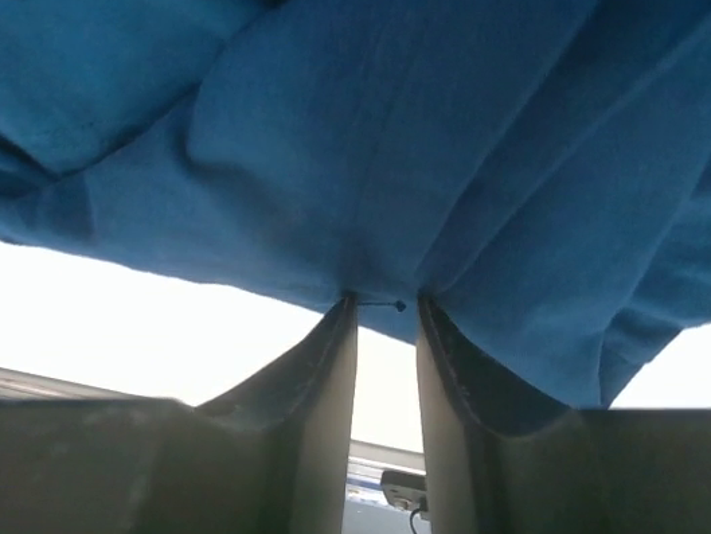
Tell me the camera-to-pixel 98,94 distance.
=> Roughly 125 millimetres from the viewpoint.
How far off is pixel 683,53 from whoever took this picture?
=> About 80 millimetres from the camera.
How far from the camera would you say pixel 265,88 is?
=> About 97 millimetres.
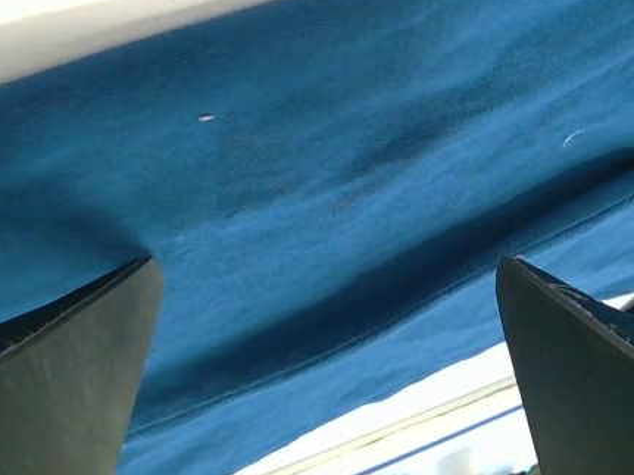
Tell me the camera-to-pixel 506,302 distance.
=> Roughly 142 millimetres from the viewpoint.
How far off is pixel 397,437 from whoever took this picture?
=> About 435 millimetres from the camera.
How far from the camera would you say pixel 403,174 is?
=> About 165 millimetres.
